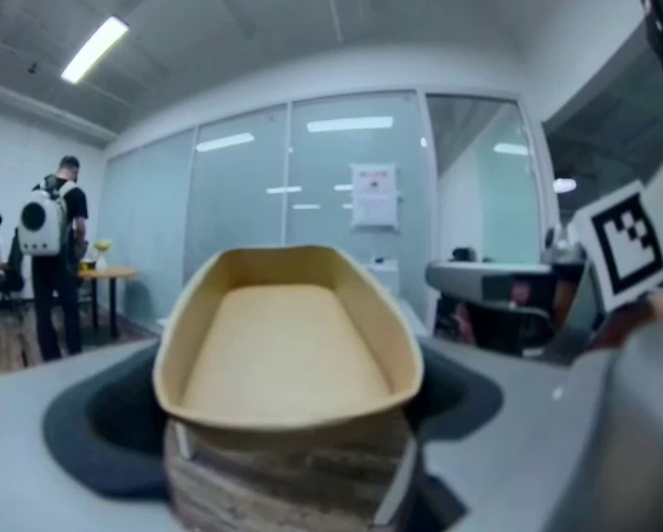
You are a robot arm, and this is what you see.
how far is it the surface at column 279, row 102 to the surface at column 373, row 143
[A] 1.92 m
[B] 0.92 m
[C] 4.00 m
[D] 0.44 m
[B] 0.92 m
how far is it the surface at column 469, row 283 to the surface at column 240, row 179
[A] 1.86 m
[B] 0.65 m
[C] 1.10 m
[D] 0.39 m
[A] 1.86 m
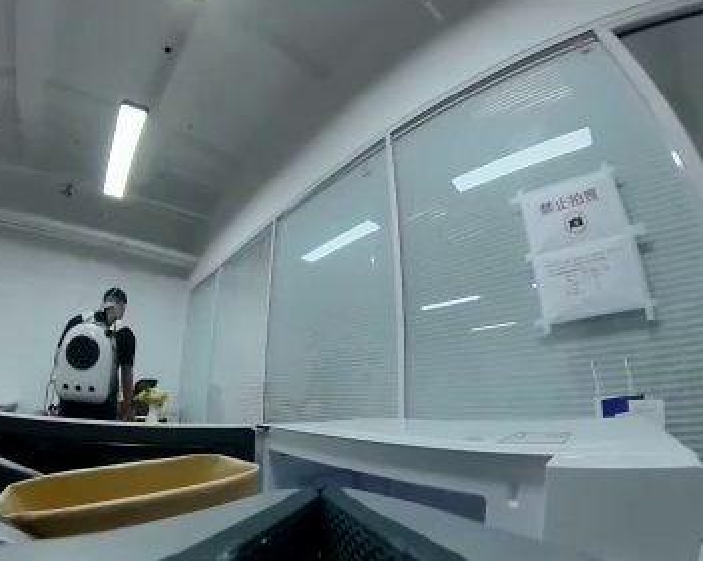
how far is it the surface at column 56, row 301 to the surface at column 178, row 223
[A] 12.18 m
[B] 6.43 m
[C] 3.39 m
[D] 1.79 m
[D] 1.79 m
how far is it the surface at column 417, row 333 to the surface at column 498, row 496
[A] 1.69 m
[B] 0.99 m
[C] 0.58 m
[B] 0.99 m
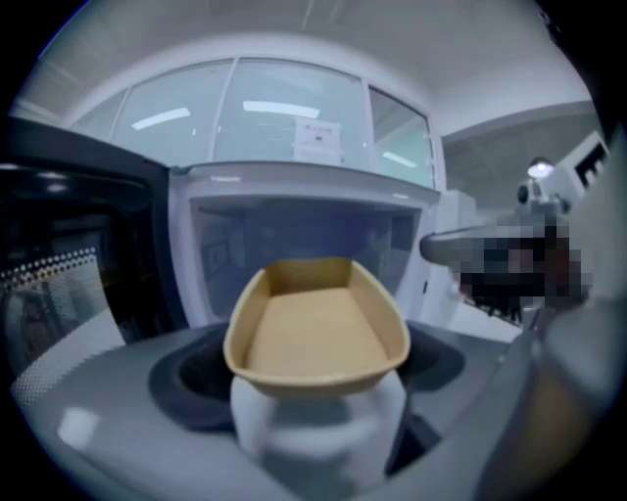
how far is it the surface at column 394, row 159 to the surface at column 440, row 225
[A] 4.75 m
[B] 1.81 m
[C] 2.93 m
[B] 1.81 m
how far is it the surface at column 390, row 161 to the surface at column 323, row 129
[A] 1.85 m
[B] 0.33 m
[C] 1.04 m
[D] 0.59 m
[C] 1.04 m
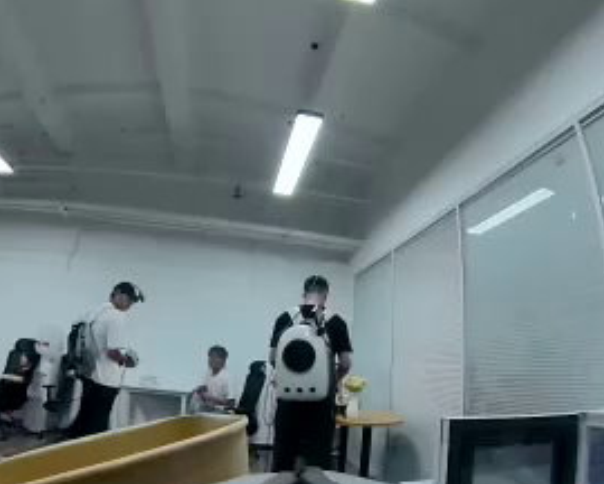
how far is it the surface at column 544, row 411 to the surface at column 63, row 303
[A] 7.48 m
[B] 4.63 m
[B] 4.63 m
how far is it the surface at column 309, row 182 to the surface at column 95, row 25
[A] 1.48 m
[B] 2.91 m
[C] 2.08 m
[B] 2.91 m
